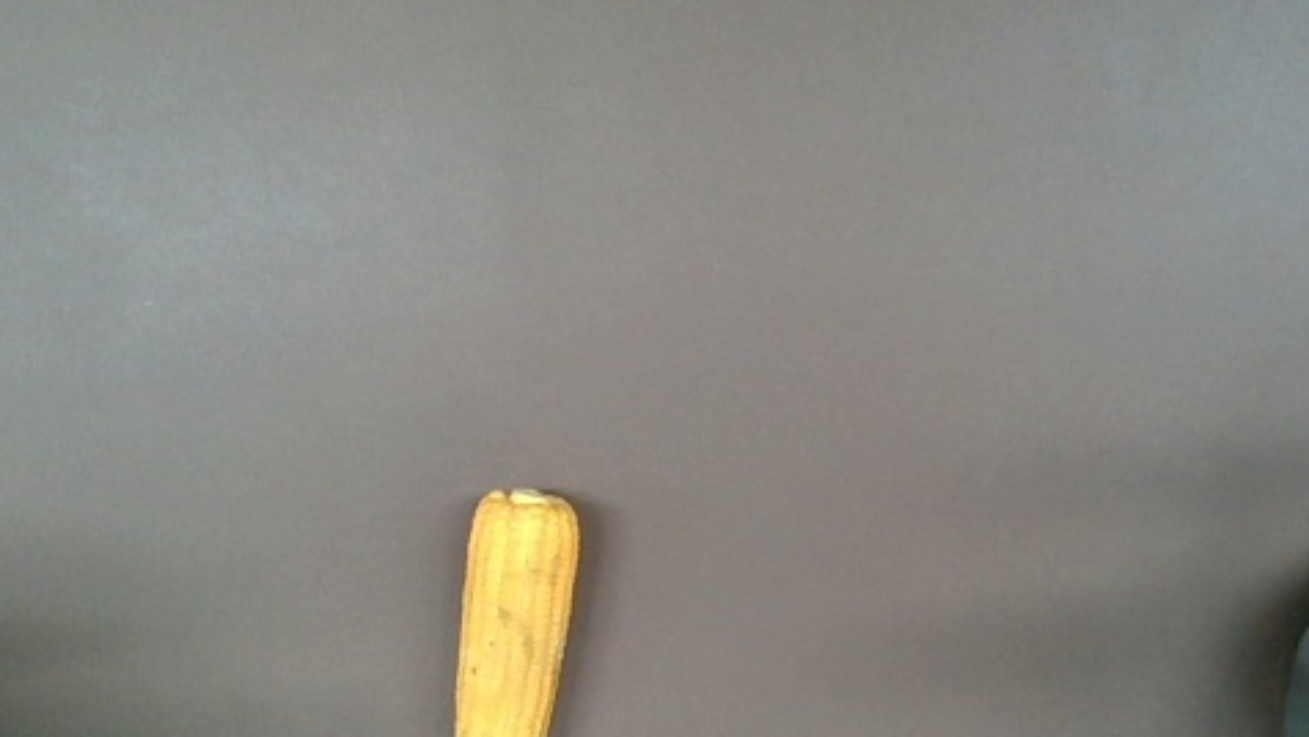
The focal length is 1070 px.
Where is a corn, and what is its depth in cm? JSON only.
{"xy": [526, 532], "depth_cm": 48.5}
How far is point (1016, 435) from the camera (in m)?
0.515
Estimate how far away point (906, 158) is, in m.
0.491
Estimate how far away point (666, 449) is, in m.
0.520
